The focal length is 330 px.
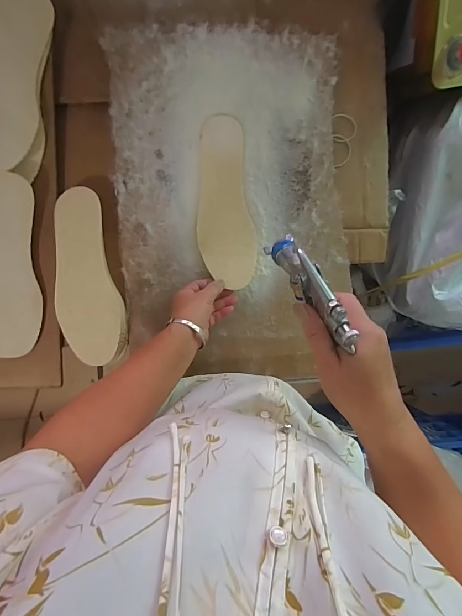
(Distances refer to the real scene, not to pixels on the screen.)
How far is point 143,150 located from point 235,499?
501 millimetres

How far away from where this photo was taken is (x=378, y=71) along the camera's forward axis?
0.564 metres

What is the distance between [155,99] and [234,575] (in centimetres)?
59.1

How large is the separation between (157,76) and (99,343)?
0.423m

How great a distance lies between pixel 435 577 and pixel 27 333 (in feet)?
1.825

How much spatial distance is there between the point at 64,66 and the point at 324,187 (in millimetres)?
453

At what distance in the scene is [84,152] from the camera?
542 mm

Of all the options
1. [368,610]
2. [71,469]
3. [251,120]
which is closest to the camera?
[368,610]

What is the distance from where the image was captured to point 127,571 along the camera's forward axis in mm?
181

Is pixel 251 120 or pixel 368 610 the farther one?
pixel 251 120

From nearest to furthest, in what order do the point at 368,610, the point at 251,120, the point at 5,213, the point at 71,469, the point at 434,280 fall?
1. the point at 368,610
2. the point at 71,469
3. the point at 5,213
4. the point at 251,120
5. the point at 434,280

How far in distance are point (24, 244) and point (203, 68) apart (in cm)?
38.4

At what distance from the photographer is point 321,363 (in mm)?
291

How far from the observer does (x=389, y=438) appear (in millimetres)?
278

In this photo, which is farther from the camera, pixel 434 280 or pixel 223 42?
pixel 434 280

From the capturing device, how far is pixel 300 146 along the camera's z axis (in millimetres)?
538

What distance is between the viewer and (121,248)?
541 millimetres

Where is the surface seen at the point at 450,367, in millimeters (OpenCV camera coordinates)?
(897, 243, 1351)

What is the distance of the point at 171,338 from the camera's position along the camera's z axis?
0.426 meters

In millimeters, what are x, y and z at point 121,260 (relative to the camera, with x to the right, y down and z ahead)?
(-180, -78, 543)

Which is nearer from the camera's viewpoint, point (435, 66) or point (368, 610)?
point (368, 610)

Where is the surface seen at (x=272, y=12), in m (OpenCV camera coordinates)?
(0.070, -0.493, 0.553)

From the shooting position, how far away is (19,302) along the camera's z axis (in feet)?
1.657
